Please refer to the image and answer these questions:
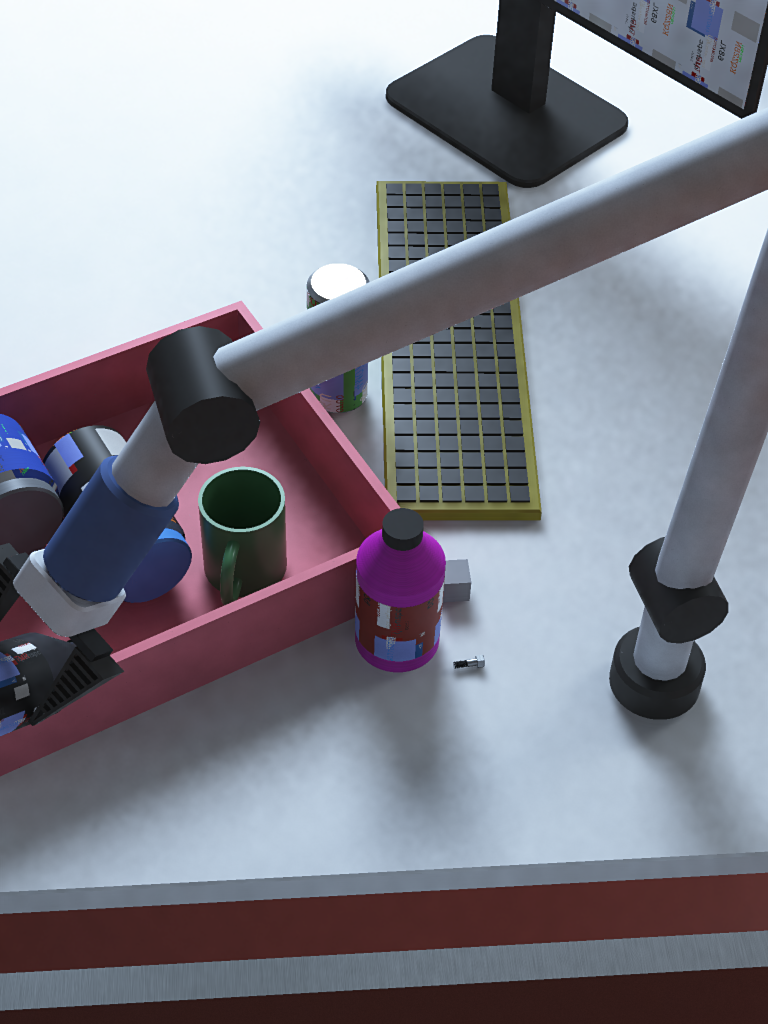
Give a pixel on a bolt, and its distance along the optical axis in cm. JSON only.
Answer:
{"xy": [470, 662], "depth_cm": 132.2}

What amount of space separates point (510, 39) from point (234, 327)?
0.481 meters

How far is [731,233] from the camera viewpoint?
1.674 metres

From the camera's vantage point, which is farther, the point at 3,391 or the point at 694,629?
the point at 3,391

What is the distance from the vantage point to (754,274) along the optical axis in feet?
3.310

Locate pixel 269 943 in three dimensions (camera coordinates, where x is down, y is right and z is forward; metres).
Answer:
(0.508, -0.135, 2.005)

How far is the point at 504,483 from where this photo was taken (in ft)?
4.694

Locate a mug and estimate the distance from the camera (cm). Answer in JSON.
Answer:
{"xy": [242, 550], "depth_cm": 131.8}

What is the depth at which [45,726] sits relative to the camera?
1.239 metres

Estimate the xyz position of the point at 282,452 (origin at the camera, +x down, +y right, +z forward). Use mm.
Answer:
(-51, -87, 1466)

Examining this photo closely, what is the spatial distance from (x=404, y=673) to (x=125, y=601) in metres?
0.226

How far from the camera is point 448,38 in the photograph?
6.161ft

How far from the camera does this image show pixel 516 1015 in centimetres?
90.9

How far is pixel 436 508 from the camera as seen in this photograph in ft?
4.640

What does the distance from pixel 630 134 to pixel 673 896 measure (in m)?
0.909

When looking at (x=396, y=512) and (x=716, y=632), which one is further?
(x=716, y=632)

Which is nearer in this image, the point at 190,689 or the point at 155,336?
the point at 190,689

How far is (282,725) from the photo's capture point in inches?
50.71

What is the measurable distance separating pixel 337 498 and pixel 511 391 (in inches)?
7.56
